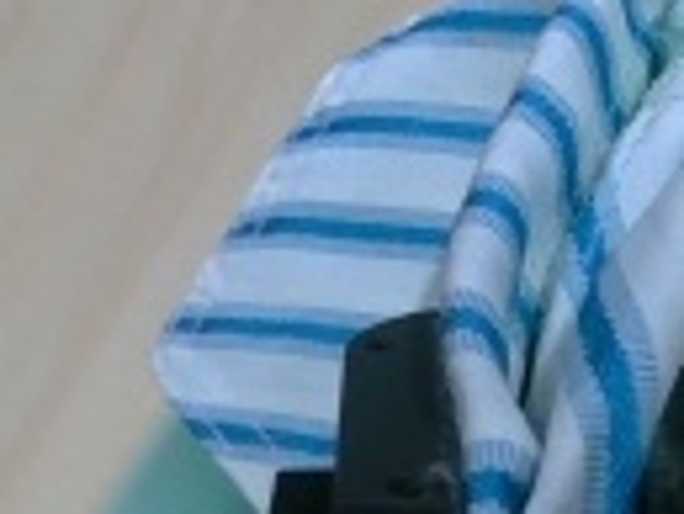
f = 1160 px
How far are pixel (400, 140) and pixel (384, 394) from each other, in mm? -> 51 millimetres
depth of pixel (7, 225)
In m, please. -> 0.243 metres
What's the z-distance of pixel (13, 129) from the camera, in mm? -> 259 millimetres
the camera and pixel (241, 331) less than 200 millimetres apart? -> yes
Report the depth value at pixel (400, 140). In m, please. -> 0.133 metres
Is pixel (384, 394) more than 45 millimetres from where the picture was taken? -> yes
